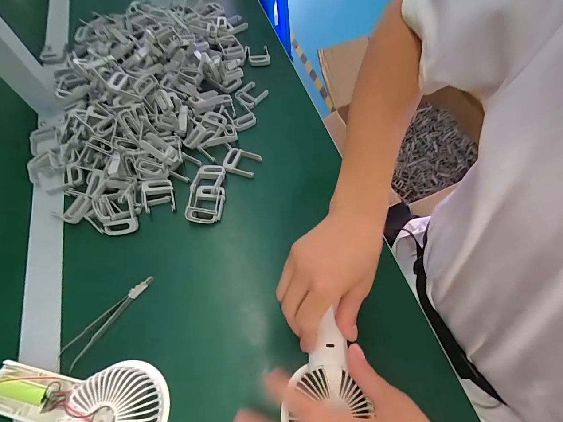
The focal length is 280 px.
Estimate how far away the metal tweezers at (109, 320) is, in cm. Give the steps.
Edges: (153, 276), (68, 371)
Physical size parallel to the image plane ≈ 14.2 cm
Size in pixels = √((153 - 68)² + (371 - 276)²) = 127 px
Depth = focal length × physical size / size in pixels = 280 × 14.2 / 127 = 31.3 cm
